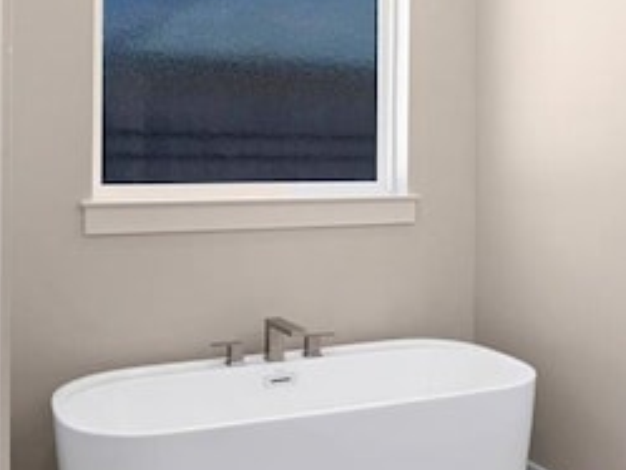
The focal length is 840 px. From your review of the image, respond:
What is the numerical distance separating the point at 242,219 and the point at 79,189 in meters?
0.56

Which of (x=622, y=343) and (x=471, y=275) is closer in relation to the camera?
(x=622, y=343)

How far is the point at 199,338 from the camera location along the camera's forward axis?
3011 millimetres

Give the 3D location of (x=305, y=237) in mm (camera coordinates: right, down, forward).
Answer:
(-21, 3, 3141)

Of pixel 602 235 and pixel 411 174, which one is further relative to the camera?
pixel 411 174

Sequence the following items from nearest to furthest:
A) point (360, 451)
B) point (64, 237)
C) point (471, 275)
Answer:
point (360, 451)
point (64, 237)
point (471, 275)

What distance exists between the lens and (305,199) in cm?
311

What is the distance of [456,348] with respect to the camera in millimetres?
3109

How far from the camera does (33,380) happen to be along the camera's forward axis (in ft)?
9.24

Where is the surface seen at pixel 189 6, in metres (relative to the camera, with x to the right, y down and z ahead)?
(-0.44, -0.83, 3.03)

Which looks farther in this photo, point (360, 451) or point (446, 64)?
point (446, 64)

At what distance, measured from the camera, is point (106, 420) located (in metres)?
2.63

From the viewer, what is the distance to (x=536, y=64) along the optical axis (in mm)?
2982

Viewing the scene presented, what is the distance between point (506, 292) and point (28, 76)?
6.18 ft

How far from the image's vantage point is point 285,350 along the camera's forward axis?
9.79 ft

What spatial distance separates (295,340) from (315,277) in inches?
9.6

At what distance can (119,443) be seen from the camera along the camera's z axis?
84.9 inches

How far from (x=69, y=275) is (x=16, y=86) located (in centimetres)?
63

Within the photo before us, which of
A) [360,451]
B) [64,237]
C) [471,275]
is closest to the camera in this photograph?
[360,451]

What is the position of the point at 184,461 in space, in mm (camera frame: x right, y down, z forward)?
(-311, 553, 2188)

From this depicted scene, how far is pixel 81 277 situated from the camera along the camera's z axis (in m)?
2.85

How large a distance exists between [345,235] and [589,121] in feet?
3.26

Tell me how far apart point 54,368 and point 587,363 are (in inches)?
68.9
